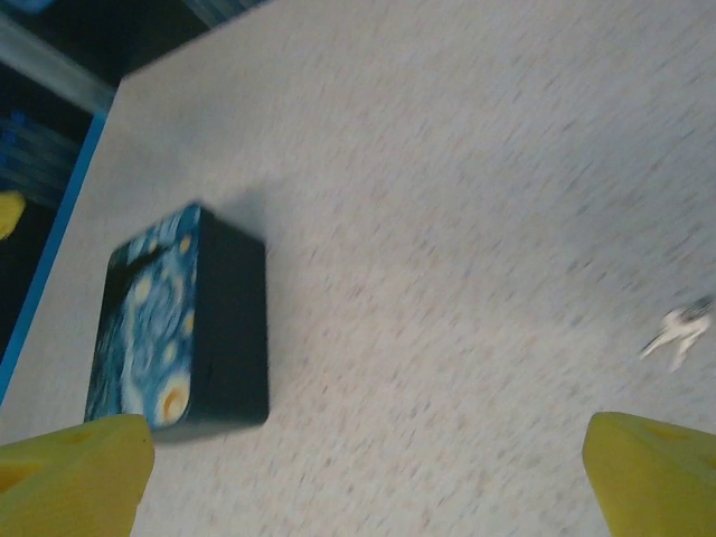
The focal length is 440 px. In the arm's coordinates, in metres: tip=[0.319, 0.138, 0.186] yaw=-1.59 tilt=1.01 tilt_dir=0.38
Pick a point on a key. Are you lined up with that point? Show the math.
Key: at (676, 331)
Spot straight below the gripper: (541, 457)
Gap right in the image: about 0.074 m
Gap up in the image: about 0.054 m
Image right, in the arm's axes = (cos(yaw), sin(yaw)) = (cos(-1.59), sin(-1.59)) = (-0.019, -1.000)
Image up, in the arm's axes = (-sin(yaw), cos(yaw)) = (1.000, -0.019)
Move = gap right * image right + gap up * image up = 0.074 * (-0.019, -1.000) + 0.054 * (1.000, -0.019) = (0.053, -0.075) m
Target = tip + move = (0.319, 0.138) + (0.053, -0.075) = (0.372, 0.063) m
Length of the move = sqrt(0.053^2 + (-0.075)^2) = 0.092 m
Lined up (within 0.02 m)? 0.092 >= 0.02, so no
